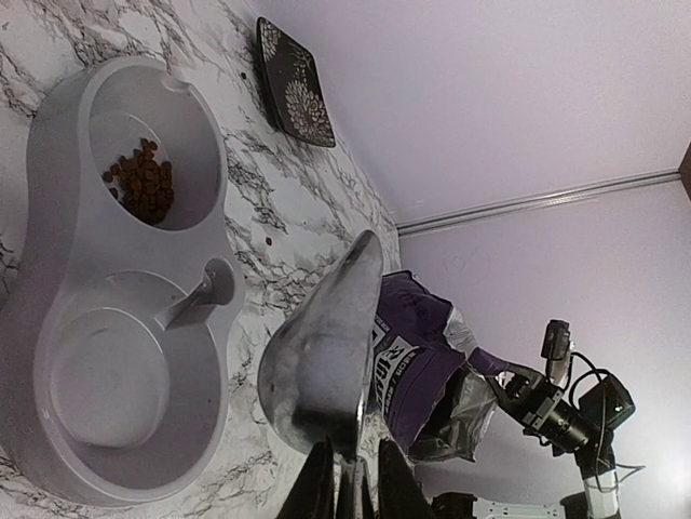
From where this photo was taken, how far away is the spot at pixel (484, 156)? -> About 33.1 in
From where this photo was taken, how far away is the spot at pixel (307, 89)? -> About 22.8 in
From where this photo was taken, how far away is the spot at pixel (617, 314)? -> About 30.7 in
From where this photo was taken, how far away is the spot at pixel (551, 480)? -> About 27.4 in
From where this photo was taken, how far away is the spot at pixel (573, 77)? -> About 23.7 in
From where this photo was taken, how far away is the spot at pixel (491, 373)? -> About 16.4 in
What's the depth of the spot at pixel (85, 270) in this frame? -> About 5.8 in
need distance the spot at pixel (617, 314) to the spot at pixel (551, 480) -> About 18.0 in
